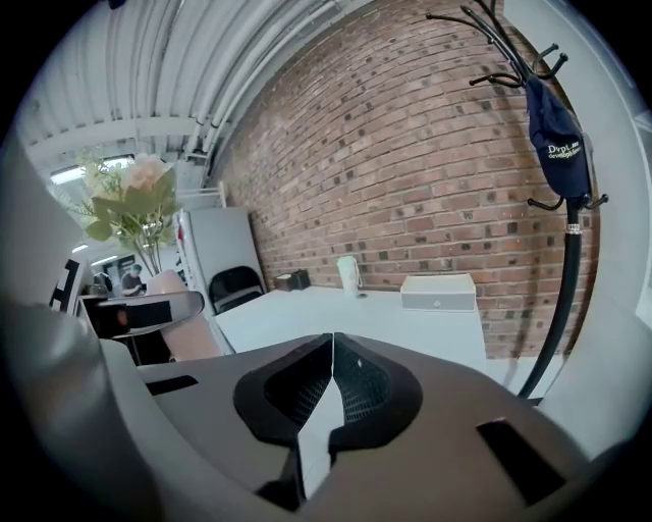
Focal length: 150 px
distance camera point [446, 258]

0.528 meters

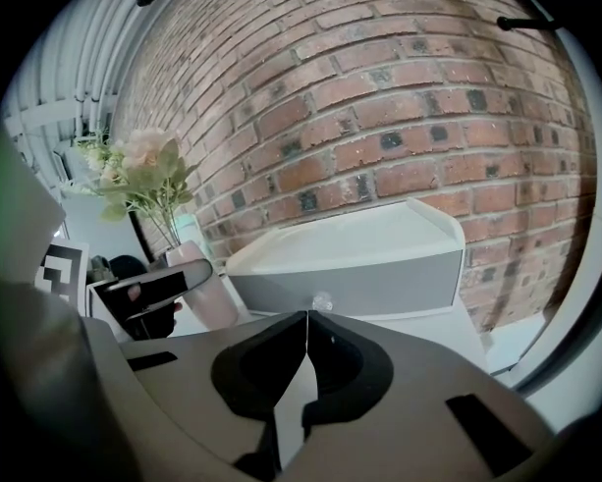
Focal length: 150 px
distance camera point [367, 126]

0.194 meters

